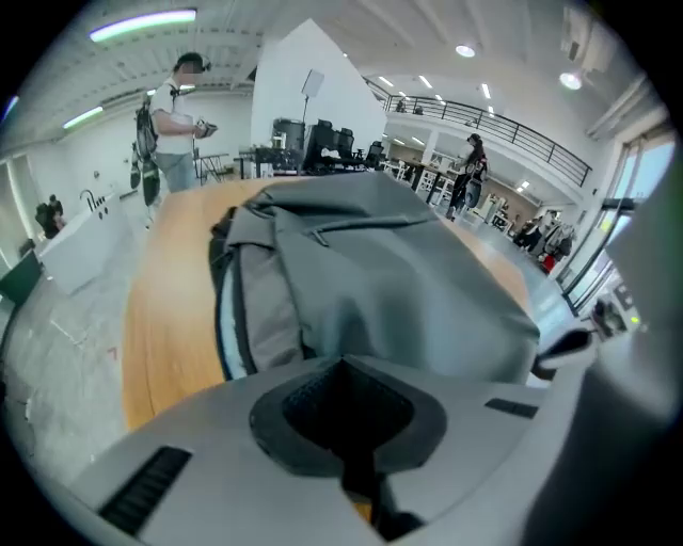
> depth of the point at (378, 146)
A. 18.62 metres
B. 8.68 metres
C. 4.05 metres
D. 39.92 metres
C.
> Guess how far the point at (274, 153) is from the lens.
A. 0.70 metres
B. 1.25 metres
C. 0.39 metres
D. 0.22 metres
B.
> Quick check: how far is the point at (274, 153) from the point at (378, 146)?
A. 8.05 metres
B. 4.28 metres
B.
